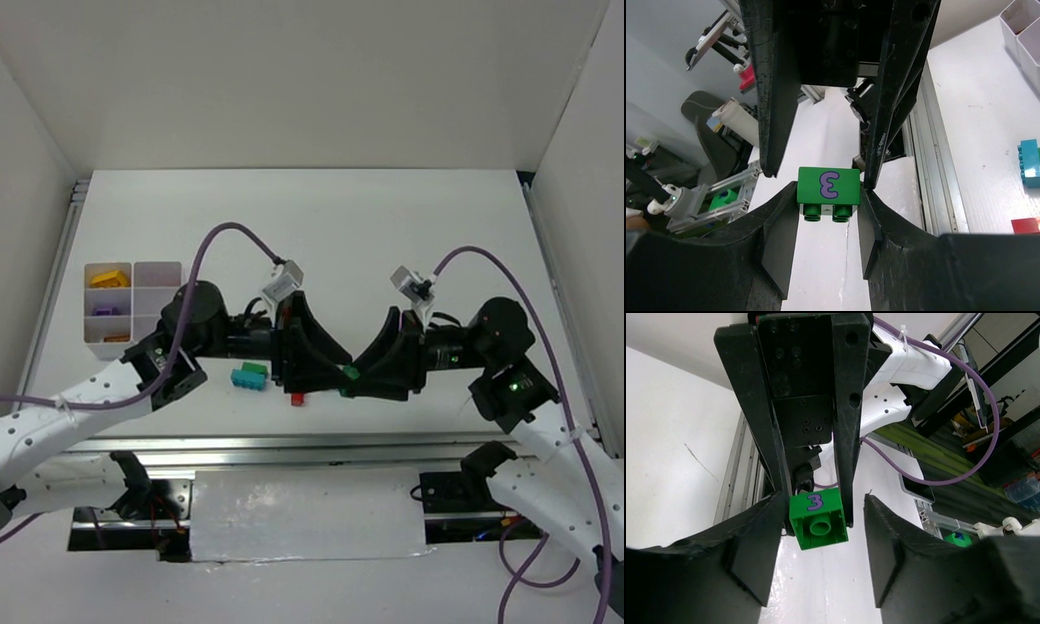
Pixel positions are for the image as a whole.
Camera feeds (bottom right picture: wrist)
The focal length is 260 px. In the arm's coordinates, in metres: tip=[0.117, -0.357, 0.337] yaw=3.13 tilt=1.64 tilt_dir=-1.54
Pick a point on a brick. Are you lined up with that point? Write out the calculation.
Brick: pixel (818, 520)
Going straight down, the gripper lands at: (820, 501)
Offset right in the picture: about 0.003 m
Offset up in the picture: about -0.009 m
Picture right, in the arm's axes = (cos(yaw), sin(yaw)) = (cos(3.13), sin(3.13)) = (-1.000, 0.012)
Picture up, in the arm's axes = (-sin(yaw), cos(yaw)) = (-0.012, -1.000)
Move = offset right * picture right + offset up * picture up = 0.003 * (-1.000, 0.012) + (-0.009) * (-0.012, -1.000) = (-0.003, 0.009) m
Target = tip + move = (0.117, -0.357) + (-0.003, 0.009) = (0.114, -0.348) m
Distance to move = sqrt((-0.003)^2 + 0.009^2) = 0.009 m
Lined up (within 0.02 m)? 0.009 < 0.02, so yes
